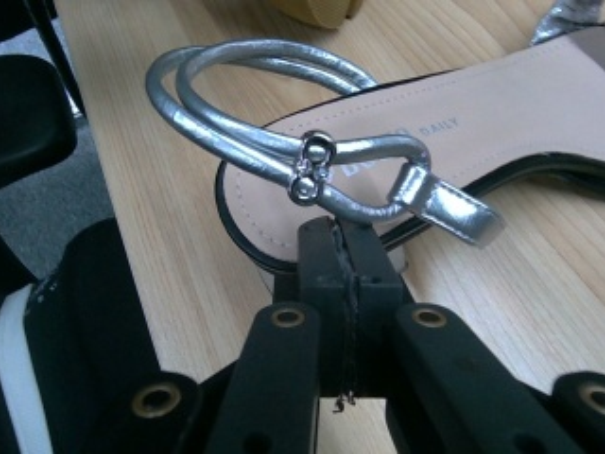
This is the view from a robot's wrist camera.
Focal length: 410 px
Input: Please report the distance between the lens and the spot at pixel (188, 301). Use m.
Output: 0.160 meters
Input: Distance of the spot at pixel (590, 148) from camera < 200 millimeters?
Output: Yes
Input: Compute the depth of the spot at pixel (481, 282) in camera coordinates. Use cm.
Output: 15.4 centimeters
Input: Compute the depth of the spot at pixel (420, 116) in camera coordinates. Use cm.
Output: 15.2 centimeters
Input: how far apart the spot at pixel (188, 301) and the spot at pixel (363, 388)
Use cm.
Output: 10.1 centimeters
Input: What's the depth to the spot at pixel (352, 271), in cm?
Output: 8.1 centimeters
